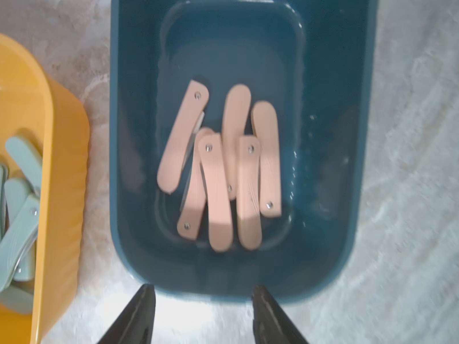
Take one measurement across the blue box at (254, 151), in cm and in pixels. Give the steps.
Physical size ≈ 16.7 cm
Opposite edges: (110, 150), (364, 152)
Size in the image = √((364 - 110)² + (152 - 150)²) = 254 px
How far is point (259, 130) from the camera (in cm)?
17.8
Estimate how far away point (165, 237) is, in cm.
18.8
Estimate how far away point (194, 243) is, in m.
0.189
